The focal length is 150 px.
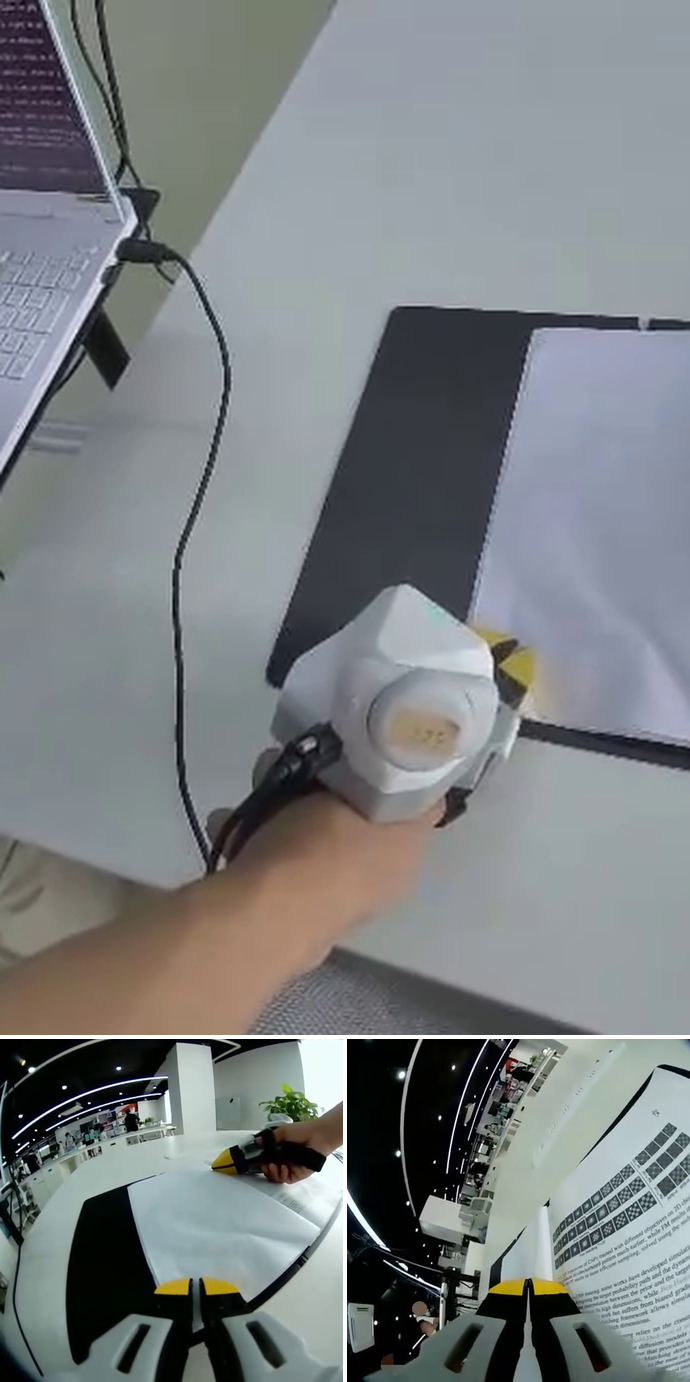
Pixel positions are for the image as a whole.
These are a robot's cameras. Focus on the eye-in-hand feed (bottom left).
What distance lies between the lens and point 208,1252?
5.56 inches

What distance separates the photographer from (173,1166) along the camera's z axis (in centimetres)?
38.3

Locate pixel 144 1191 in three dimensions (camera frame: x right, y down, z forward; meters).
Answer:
(-0.053, -0.036, 0.282)

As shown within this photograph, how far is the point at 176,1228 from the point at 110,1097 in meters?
6.954

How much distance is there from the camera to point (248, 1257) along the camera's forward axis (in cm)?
12.3

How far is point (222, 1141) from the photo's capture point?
615 mm

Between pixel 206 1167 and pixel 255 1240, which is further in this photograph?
pixel 206 1167

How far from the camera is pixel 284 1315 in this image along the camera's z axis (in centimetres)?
7.2

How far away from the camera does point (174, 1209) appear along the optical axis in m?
0.212

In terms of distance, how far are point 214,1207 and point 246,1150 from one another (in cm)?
12.1

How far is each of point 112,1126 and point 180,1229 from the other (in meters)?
5.151

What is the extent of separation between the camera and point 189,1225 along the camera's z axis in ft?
0.586

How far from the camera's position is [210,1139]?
2.276ft

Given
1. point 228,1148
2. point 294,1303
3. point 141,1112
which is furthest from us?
point 141,1112

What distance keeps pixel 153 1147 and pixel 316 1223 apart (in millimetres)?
707

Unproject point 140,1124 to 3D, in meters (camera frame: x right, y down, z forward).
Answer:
(-1.080, -2.755, 4.249)

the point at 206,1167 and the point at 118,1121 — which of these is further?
the point at 118,1121

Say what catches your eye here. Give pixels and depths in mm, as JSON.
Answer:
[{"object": "blank page", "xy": [215, 1217], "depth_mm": 179}]
